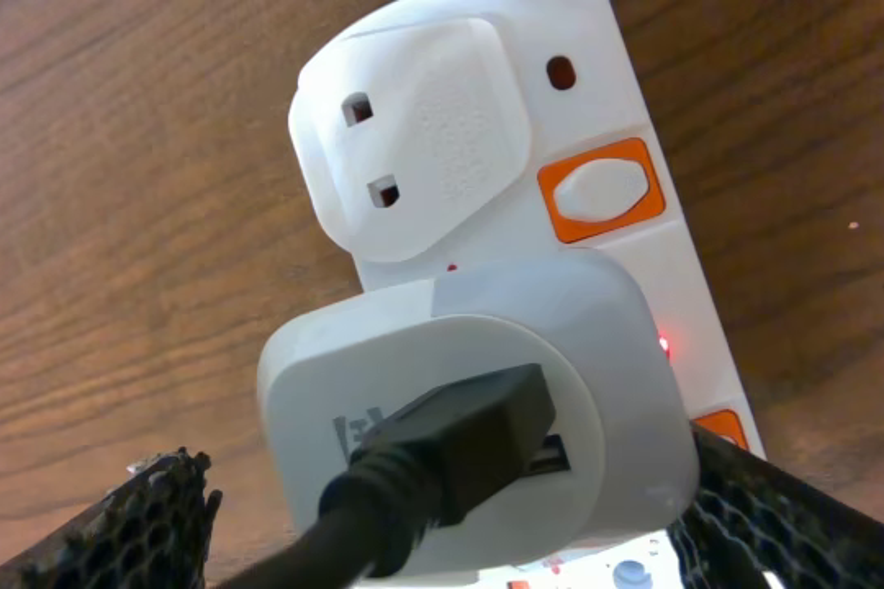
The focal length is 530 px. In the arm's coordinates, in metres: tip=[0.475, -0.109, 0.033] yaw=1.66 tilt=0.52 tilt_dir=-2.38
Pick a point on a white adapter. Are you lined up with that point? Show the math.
White adapter: pixel (550, 311)
Going straight down, the gripper lands at: (466, 422)
Gap right in the picture: about 0.025 m
Gap up in the picture: about 0.033 m
Picture right, in the arm's axes = (cos(yaw), sin(yaw)) = (cos(1.66), sin(1.66)) = (-0.089, 0.996)
Picture up, in the arm's axes = (-sin(yaw), cos(yaw)) = (-0.996, -0.089)
Move = gap right * picture right + gap up * picture up = 0.025 * (-0.089, 0.996) + 0.033 * (-0.996, -0.089) = (-0.035, 0.022) m
Target = tip + move = (0.475, -0.109) + (-0.035, 0.022) = (0.440, -0.087) m
Distance to move = sqrt((-0.035)^2 + 0.022^2) = 0.041 m
Lined up (within 0.02 m)? 0.041 >= 0.02, so no
